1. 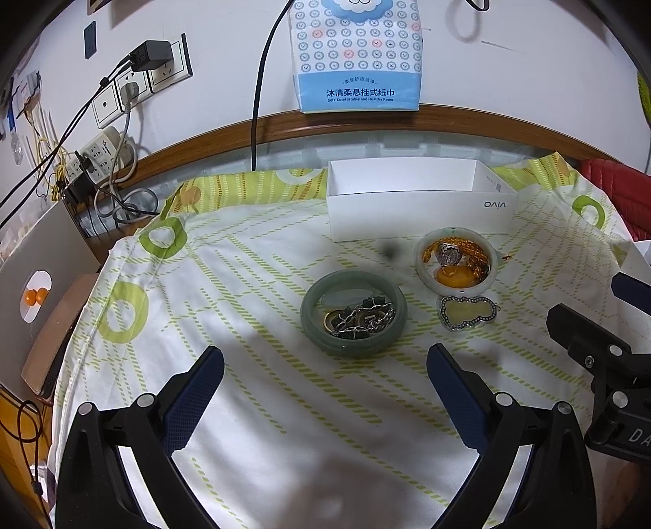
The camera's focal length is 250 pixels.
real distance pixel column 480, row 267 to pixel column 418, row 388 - 11 centimetres
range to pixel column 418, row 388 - 12 centimetres
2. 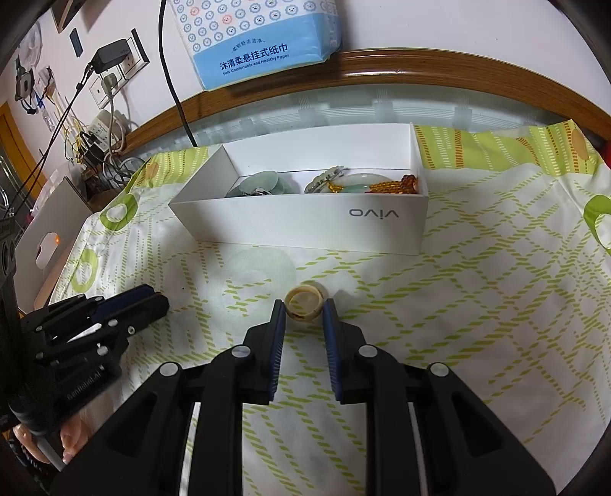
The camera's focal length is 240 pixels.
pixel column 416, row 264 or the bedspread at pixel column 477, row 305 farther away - pixel column 416, row 264
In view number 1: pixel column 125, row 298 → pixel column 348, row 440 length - 23 centimetres
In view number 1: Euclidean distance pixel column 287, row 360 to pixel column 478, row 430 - 12 centimetres
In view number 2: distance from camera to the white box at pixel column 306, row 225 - 14 centimetres
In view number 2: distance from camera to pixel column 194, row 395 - 6 centimetres
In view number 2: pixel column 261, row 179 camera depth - 20 centimetres
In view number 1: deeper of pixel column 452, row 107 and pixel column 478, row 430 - pixel column 452, row 107
